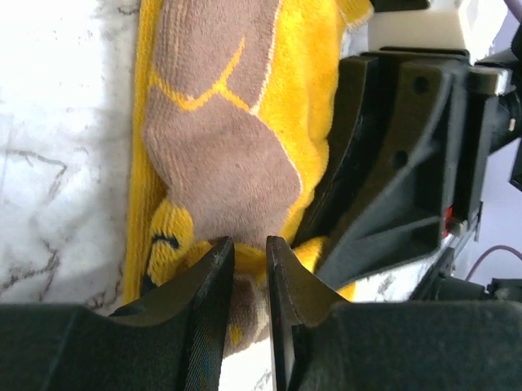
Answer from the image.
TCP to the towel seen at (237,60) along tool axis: 5 centimetres
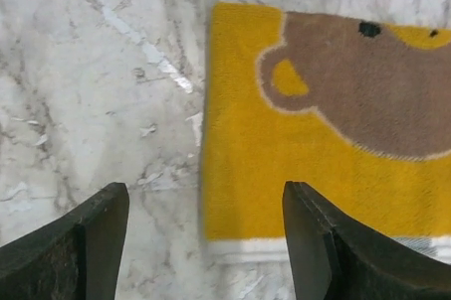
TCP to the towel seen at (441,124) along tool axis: 8 centimetres
